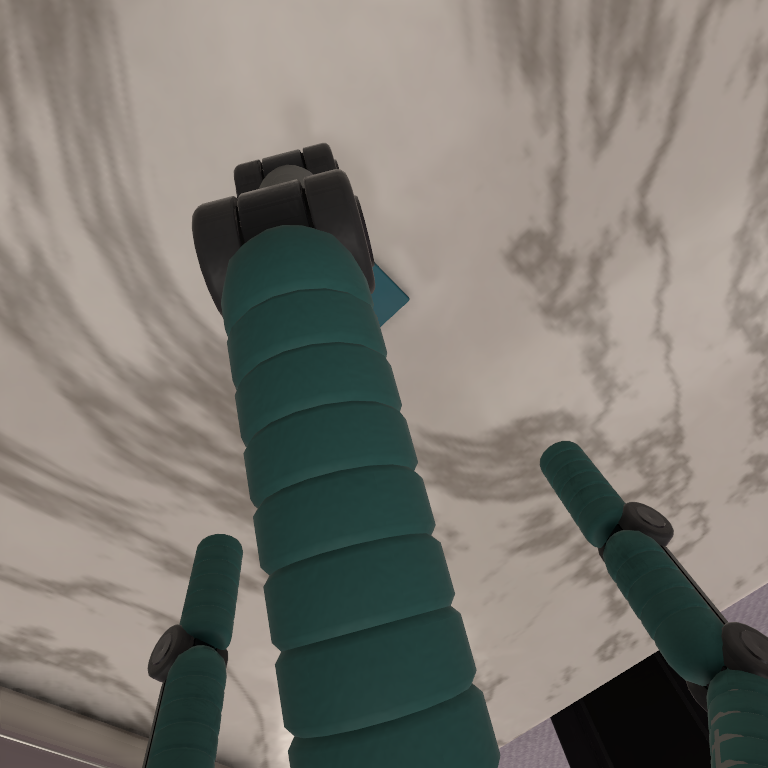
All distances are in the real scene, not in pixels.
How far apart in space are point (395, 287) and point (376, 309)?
14 millimetres

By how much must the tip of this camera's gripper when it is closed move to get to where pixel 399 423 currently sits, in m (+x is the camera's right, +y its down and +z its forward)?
(0.007, -0.008, -0.126)

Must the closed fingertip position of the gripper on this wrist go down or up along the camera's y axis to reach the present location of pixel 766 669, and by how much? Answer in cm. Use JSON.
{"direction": "down", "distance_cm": 5.0}

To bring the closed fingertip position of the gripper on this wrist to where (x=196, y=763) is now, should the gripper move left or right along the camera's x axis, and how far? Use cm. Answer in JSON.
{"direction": "left", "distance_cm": 3.8}

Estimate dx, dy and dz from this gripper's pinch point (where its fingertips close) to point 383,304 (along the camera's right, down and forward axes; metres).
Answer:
(0.005, -0.051, 0.092)

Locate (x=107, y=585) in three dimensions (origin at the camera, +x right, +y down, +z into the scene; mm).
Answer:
(-171, 124, 335)

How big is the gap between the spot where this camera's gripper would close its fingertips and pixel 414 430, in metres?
0.138

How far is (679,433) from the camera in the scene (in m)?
0.341

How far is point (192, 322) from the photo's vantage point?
0.262 metres

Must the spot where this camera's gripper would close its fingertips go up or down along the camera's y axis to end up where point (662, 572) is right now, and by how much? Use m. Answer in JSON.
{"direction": "down", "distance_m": 0.037}

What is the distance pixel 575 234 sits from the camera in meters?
0.268

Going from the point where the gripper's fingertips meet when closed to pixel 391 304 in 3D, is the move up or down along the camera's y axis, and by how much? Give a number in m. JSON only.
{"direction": "up", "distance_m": 0.051}

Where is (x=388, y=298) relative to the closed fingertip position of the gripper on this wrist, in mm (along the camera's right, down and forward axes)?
(8, -54, 91)

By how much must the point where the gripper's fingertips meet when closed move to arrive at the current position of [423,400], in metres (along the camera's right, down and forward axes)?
(0.027, -0.002, 0.127)

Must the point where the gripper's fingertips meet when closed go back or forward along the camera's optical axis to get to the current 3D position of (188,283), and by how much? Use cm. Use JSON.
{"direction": "forward", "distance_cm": 7.7}

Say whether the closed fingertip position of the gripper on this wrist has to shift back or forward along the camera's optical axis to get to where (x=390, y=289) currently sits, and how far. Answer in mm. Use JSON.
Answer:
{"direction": "forward", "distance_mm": 89}

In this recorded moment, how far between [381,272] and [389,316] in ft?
0.076

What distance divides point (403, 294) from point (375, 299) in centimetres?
1.4

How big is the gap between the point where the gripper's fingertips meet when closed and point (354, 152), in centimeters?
12.7

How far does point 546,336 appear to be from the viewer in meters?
0.293
